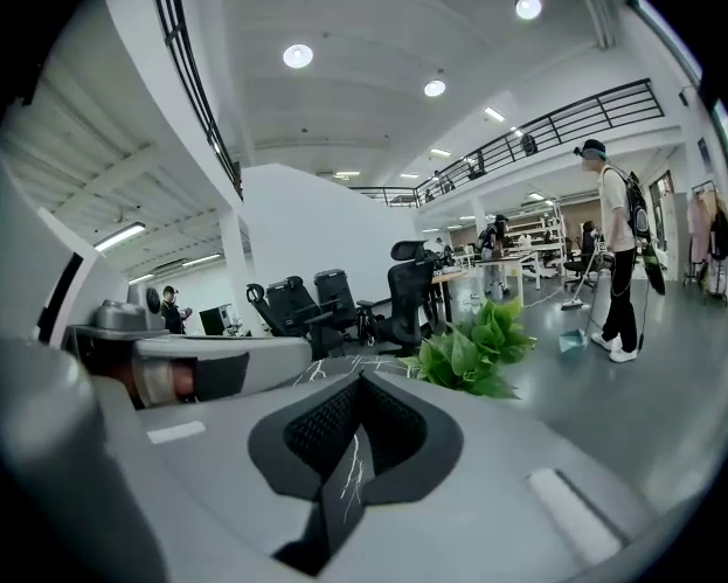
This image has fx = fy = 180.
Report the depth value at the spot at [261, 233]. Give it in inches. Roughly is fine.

About 121 in.

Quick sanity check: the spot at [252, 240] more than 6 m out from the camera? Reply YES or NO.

NO.

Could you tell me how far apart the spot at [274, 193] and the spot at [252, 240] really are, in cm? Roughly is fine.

About 107 cm.

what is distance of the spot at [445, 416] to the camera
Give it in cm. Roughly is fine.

About 7 cm.

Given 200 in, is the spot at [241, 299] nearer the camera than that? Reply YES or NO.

YES.

